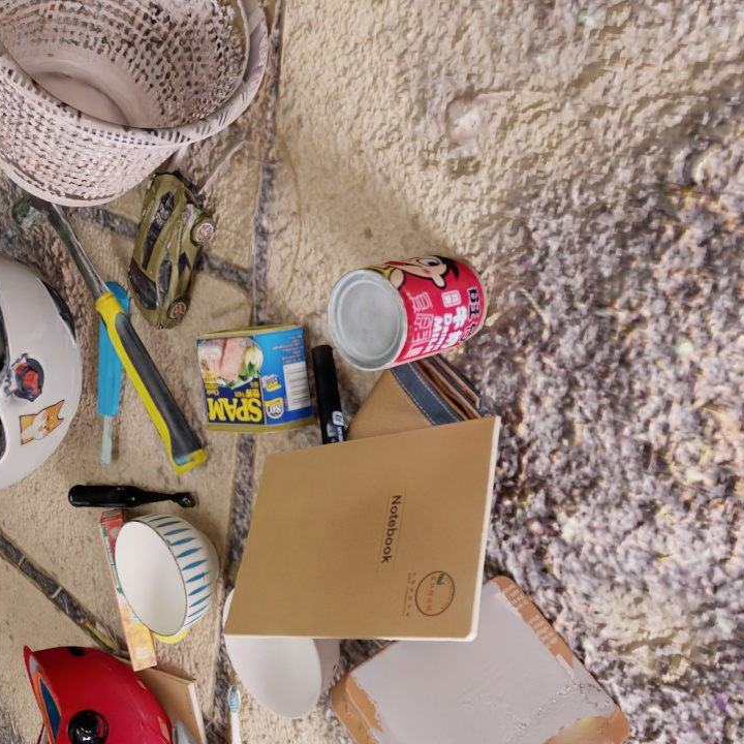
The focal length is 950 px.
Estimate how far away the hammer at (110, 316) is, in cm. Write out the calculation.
Edge pixels: (45, 201), (193, 466)
Actual size parallel to the image plane ≈ 29.0 cm
Size in pixels = √((193 - 45)² + (466 - 201)²) = 304 px
Depth = focal length × actual size / size in pixels = 950 × 29.0 / 304 = 90.6 cm
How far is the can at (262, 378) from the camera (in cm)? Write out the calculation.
Edge pixels: (202, 386), (309, 373)
Actual size parallel to the image plane ≈ 8.9 cm
Size in pixels = √((309 - 202)² + (386 - 373)²) = 108 px
Depth = focal length × actual size / size in pixels = 950 × 8.9 / 108 = 78.3 cm
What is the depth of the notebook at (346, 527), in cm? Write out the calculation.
Edge pixels: (249, 527), (489, 527)
Actual size parallel to the image plane ≈ 16.3 cm
Size in pixels = 489 - 249 = 240 px
Depth = focal length × actual size / size in pixels = 950 × 16.3 / 240 = 64.5 cm
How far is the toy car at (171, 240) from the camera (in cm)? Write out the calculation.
Edge pixels: (185, 179), (154, 327)
Actual size parallel to the image plane ≈ 13.7 cm
Size in pixels = √((185 - 154)² + (327 - 179)²) = 151 px
Depth = focal length × actual size / size in pixels = 950 × 13.7 / 151 = 86.2 cm
